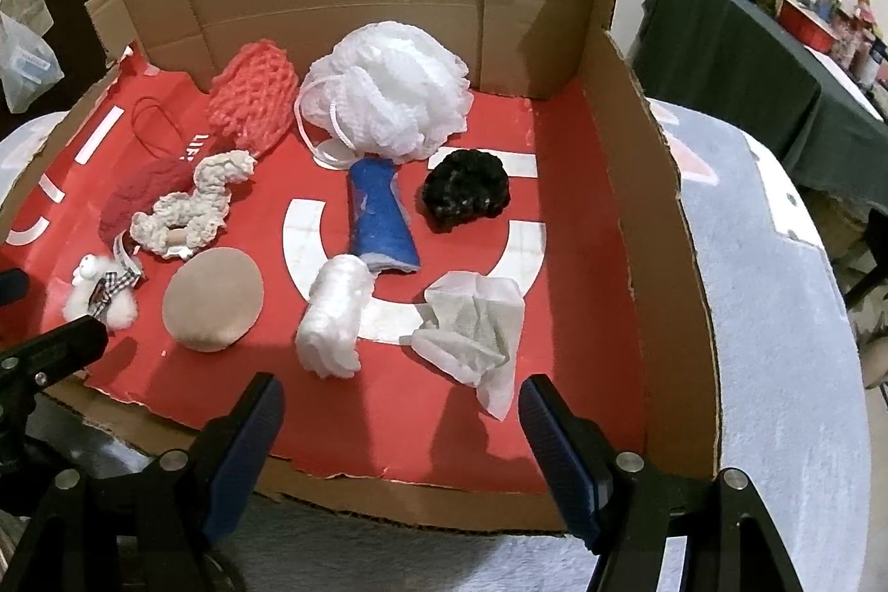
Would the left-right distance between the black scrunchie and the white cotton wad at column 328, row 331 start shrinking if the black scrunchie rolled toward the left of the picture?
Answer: yes
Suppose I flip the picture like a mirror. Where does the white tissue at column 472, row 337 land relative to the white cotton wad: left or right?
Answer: left
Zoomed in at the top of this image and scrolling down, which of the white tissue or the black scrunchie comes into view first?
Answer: the black scrunchie
